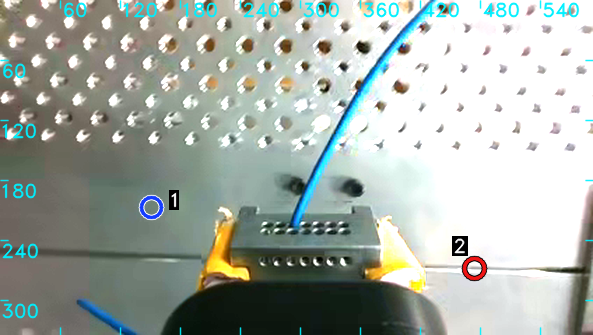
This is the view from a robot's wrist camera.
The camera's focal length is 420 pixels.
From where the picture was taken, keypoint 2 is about 23.7 centimeters away.
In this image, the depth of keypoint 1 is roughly 23.7 centimeters.
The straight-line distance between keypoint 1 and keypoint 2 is 18.5 centimeters.
